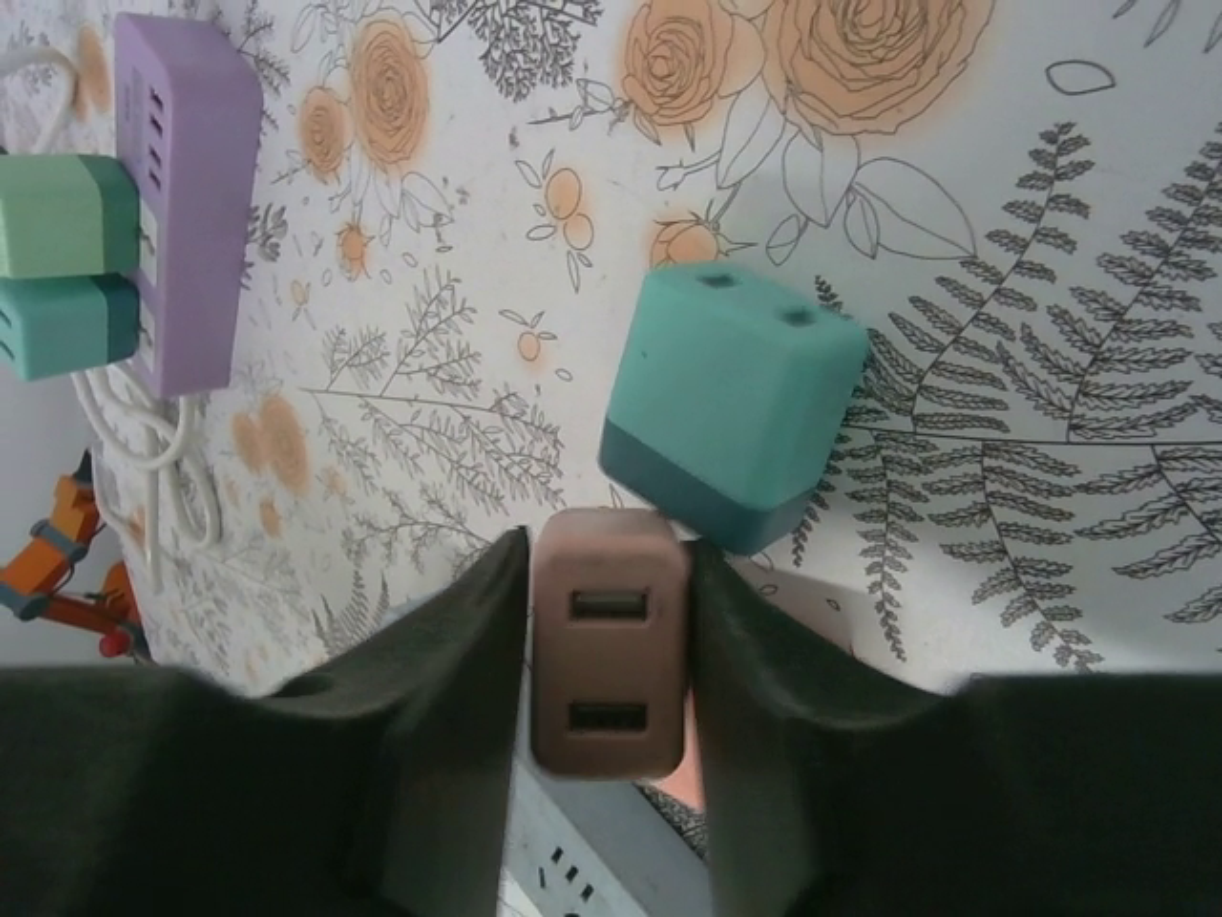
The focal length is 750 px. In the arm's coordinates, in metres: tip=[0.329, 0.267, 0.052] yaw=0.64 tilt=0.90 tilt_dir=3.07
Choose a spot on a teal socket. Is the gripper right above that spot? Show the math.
Teal socket: at (739, 373)
Where the gripper would land: (720, 499)
Gap right in the image ≈ 0.020 m
Gap up in the image ≈ 0.037 m
Image right, in the arm's axes = (cos(yaw), sin(yaw)) = (cos(0.64), sin(0.64)) = (0.802, 0.597)
Image up, in the arm's axes = (-sin(yaw), cos(yaw)) = (-0.597, 0.802)
Move = gap right × image right + gap up × image up = 0.020 × (0.802, 0.597) + 0.037 × (-0.597, 0.802) = (-0.006, 0.042) m
Target = tip + move = (0.329, 0.267) + (-0.006, 0.042) = (0.323, 0.309) m
Length of the move = √((-0.006)² + 0.042²) = 0.042 m
Lined up (within 0.02 m)? 0.042 ≥ 0.02, so no
